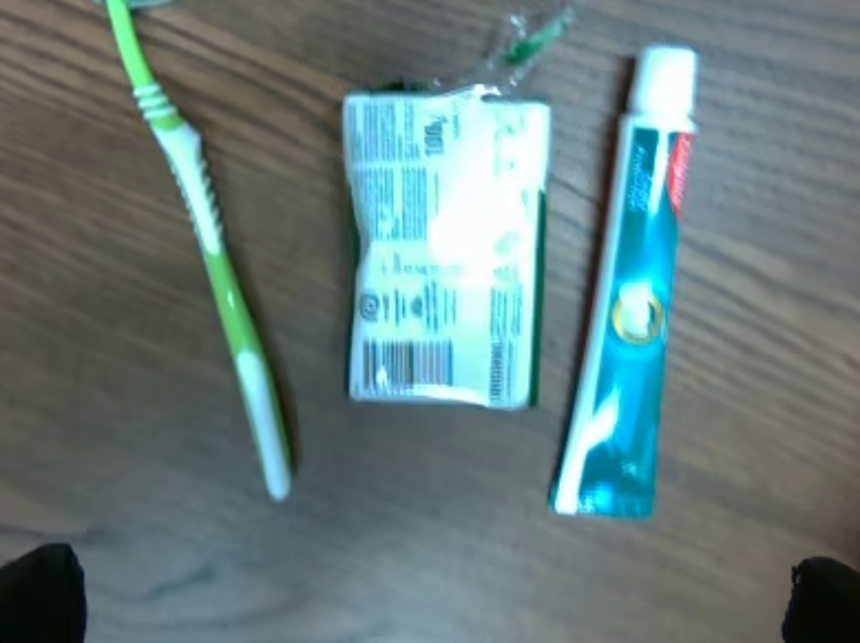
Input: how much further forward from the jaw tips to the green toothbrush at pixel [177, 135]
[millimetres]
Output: 138 millimetres
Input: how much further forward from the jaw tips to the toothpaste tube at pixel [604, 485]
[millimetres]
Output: 112 millimetres
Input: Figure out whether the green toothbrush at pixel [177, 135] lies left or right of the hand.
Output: Left
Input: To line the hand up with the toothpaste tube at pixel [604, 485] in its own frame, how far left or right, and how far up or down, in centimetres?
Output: Right by 5.2 centimetres; down by 7.2 centimetres
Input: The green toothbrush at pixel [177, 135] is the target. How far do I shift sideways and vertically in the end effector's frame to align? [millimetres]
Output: Left by 75 millimetres; up by 32 millimetres
